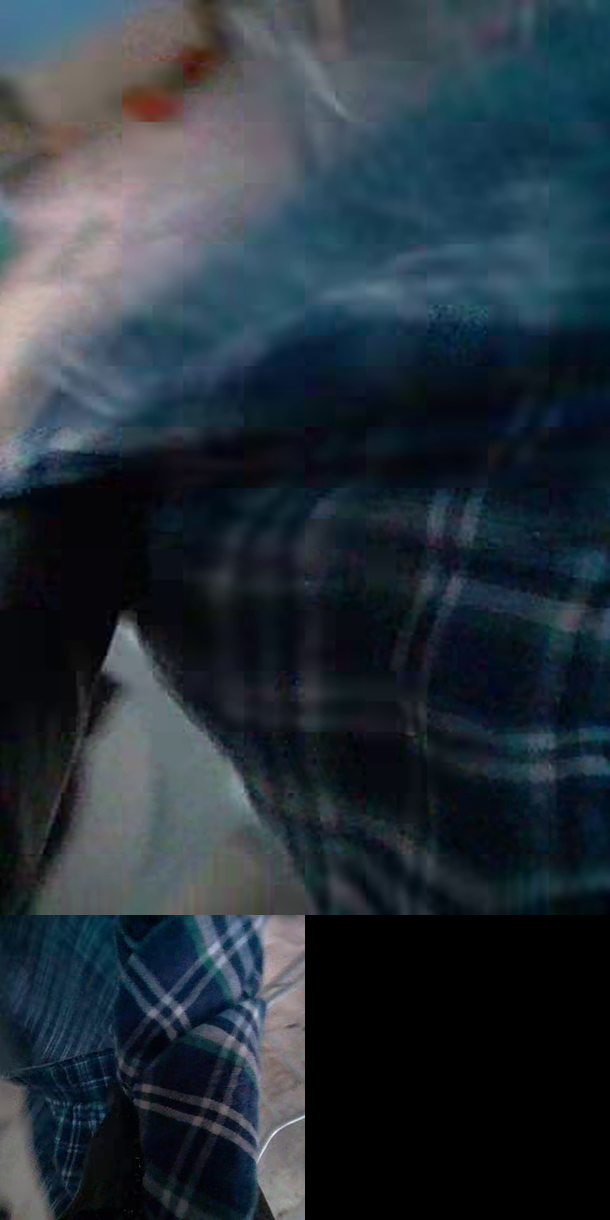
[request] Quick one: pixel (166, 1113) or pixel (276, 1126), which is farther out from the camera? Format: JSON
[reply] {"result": "pixel (276, 1126)"}
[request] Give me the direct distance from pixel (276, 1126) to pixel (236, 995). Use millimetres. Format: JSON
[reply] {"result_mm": 836}
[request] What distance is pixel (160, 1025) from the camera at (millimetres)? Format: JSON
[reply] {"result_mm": 64}
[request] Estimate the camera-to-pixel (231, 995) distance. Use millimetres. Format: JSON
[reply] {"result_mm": 66}
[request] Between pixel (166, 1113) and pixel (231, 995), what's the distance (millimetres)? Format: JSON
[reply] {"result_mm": 34}
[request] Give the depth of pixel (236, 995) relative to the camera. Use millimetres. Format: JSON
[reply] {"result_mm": 67}
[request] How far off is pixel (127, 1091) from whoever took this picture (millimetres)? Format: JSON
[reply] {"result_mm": 69}
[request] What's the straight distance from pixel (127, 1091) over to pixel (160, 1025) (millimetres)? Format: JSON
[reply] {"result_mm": 20}
